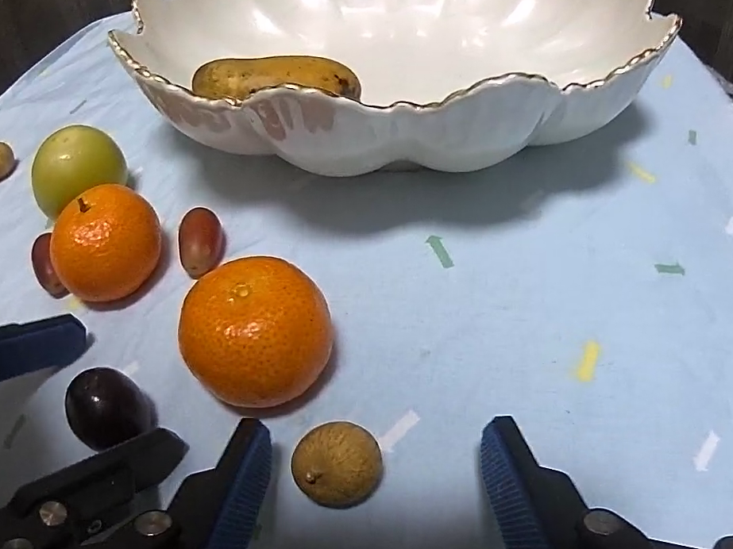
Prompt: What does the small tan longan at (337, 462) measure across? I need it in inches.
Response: 0.9 in, roughly.

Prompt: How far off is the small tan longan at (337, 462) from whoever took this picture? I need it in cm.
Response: Roughly 11.3 cm.

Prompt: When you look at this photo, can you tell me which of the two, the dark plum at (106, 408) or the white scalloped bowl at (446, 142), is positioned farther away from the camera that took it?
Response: The white scalloped bowl sits farther back.

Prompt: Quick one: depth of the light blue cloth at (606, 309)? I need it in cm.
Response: 15.4 cm, roughly.

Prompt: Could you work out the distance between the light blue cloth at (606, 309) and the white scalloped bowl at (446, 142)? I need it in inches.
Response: Looks like 3.1 in.

